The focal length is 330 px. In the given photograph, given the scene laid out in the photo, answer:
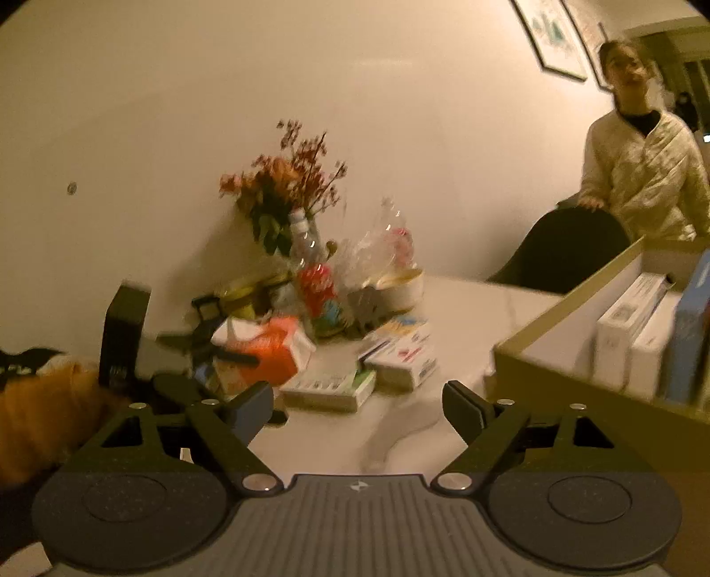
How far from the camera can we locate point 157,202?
0.62 m

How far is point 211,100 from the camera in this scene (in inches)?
24.47

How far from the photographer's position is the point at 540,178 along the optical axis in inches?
43.63

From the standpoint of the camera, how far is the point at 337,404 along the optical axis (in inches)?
13.92

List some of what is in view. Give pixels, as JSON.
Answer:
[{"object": "pale jacket", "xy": [644, 173]}]

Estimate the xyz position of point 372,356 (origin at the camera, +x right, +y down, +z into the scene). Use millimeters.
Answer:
(20, 62, 395)

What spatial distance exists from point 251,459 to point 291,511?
0.069ft

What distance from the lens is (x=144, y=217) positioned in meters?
0.61

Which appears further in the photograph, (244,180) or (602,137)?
(602,137)

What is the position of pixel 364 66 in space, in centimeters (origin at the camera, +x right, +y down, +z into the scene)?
(2.6, -67.3, 77.0)

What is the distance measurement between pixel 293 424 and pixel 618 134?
3.846ft

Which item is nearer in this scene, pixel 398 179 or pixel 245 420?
pixel 245 420

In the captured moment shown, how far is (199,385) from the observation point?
256 millimetres

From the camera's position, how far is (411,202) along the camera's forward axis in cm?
89.2

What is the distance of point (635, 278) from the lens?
0.26 m

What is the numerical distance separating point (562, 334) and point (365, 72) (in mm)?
890

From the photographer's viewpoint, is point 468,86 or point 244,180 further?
point 468,86

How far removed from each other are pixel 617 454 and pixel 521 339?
132 millimetres
